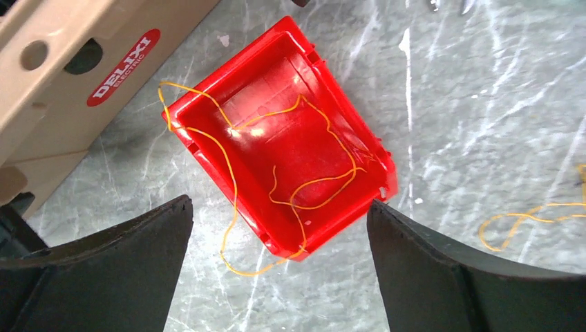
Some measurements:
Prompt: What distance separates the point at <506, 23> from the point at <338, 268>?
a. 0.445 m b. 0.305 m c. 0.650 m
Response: b

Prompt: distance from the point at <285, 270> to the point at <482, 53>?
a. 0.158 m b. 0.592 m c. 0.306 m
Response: c

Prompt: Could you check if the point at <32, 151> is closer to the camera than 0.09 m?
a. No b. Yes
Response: a

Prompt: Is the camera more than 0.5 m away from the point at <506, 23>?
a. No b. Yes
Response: a

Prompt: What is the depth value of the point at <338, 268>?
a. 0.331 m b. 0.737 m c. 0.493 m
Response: a

